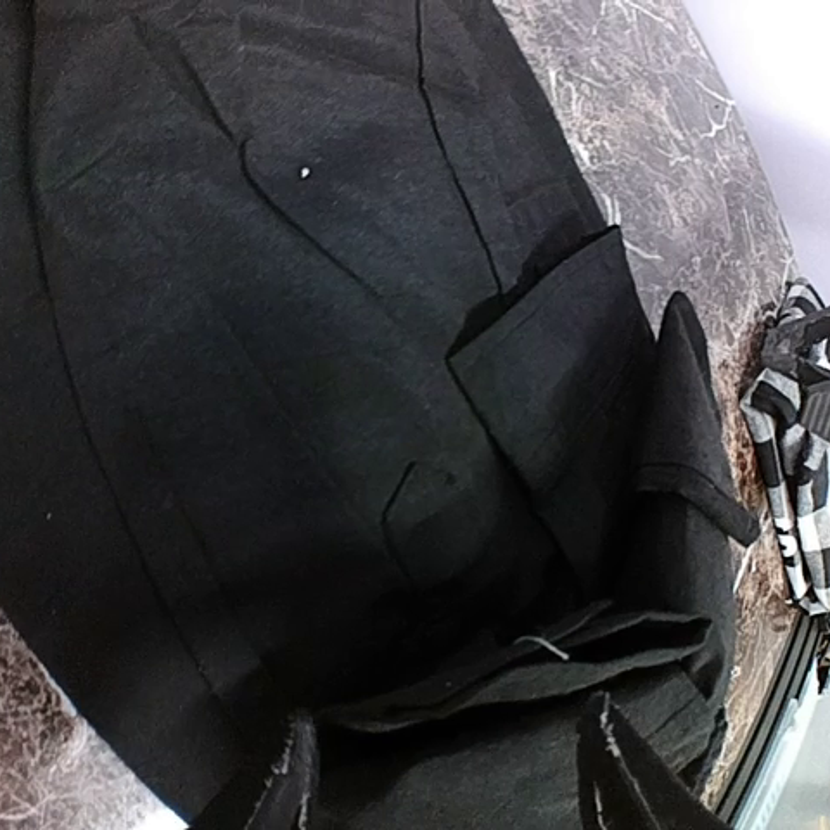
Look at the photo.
Input: Teleop check — nudging the hand 20 millimeters forward, would it still be short of the cloth at 452,787?
Output: no
Input: What vertical jog, in the gripper's own frame, puts the fingertips in line with the cloth at 452,787? Give it in millimeters.
Output: 37 down
Input: Sideways distance, fingertips to the cloth at 452,787? Give it in millimeters.
Output: 1 right
